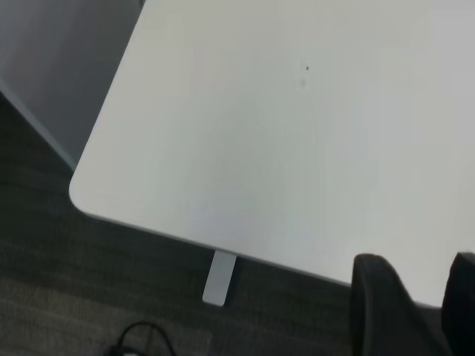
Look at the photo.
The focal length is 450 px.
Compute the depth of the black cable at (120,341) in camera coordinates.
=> 129.2 cm
